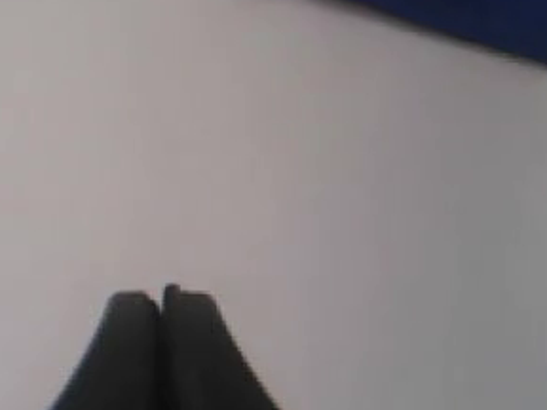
**Does pixel (88,234) appear deeper in the image than pixel (504,19)? (Y/N)**
N

**camera distance: pixel (169,401) less than pixel (485,223)? (Y/N)**
Y

**In this picture, how far from the camera is pixel (253,8)?**
340mm

**distance from camera to pixel (111,131)?**
315mm

